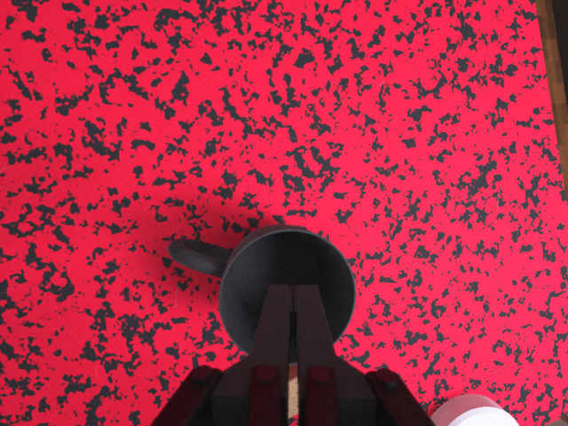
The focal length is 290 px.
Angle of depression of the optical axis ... 81°
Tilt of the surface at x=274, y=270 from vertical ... 90°
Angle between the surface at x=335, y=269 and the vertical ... 4°
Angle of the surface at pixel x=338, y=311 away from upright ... 1°
